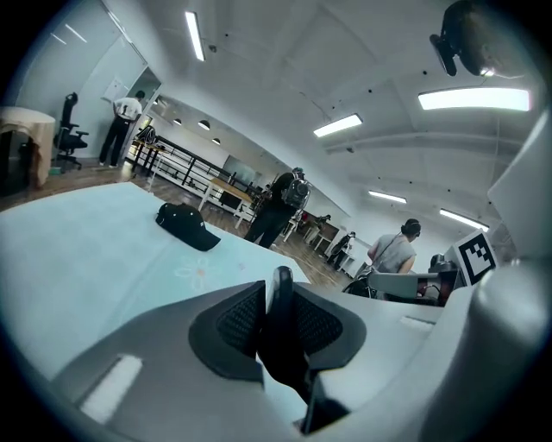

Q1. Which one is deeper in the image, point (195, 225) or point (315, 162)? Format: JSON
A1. {"result": "point (315, 162)"}

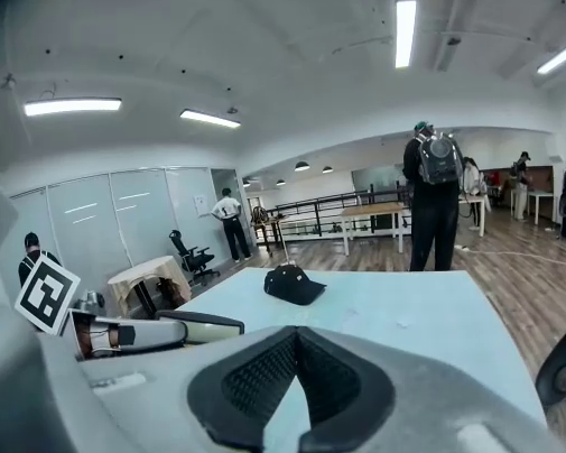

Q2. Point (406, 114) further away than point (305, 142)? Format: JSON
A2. {"result": false}

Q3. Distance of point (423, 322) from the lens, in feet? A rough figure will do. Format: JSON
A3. {"result_ft": 1}

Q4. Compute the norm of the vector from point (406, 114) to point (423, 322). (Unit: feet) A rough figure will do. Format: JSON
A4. {"result_ft": 13}

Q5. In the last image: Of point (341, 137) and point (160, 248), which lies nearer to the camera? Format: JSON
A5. {"result": "point (160, 248)"}

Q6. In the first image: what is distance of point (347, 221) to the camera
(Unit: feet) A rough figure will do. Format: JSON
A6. {"result_ft": 18}

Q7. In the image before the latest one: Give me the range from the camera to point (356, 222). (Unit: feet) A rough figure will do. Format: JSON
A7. {"result_ft": 16}

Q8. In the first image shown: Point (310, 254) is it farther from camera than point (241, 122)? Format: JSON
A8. {"result": true}

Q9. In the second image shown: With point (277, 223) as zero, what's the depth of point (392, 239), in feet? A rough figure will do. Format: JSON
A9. {"result_ft": -3}

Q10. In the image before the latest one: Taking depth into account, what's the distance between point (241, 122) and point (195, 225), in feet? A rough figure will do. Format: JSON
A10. {"result_ft": 13}

